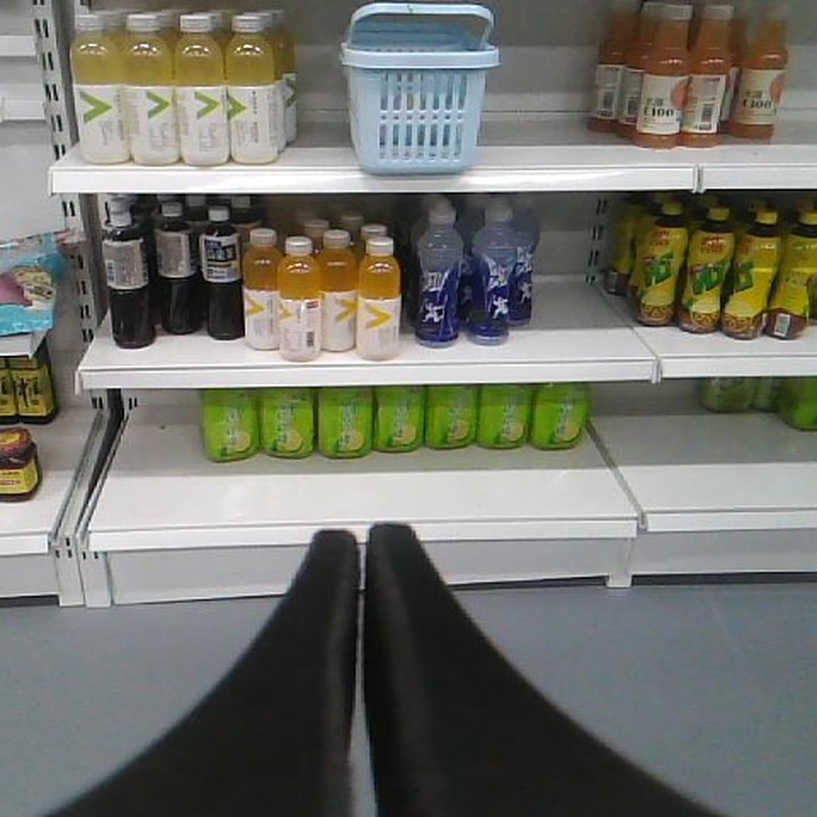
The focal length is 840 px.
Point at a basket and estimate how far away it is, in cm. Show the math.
Pixel: (419, 99)
Edge pixels: (348, 88), (485, 88)
Apparent size = 485 - 348 = 137 px
Physical size ~ 17.7 cm
Depth = focal length * physical size / apparent size = 840 * 17.7 / 137 = 108.5 cm
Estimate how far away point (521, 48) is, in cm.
142.7
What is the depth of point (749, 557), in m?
1.444
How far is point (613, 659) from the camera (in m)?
1.311
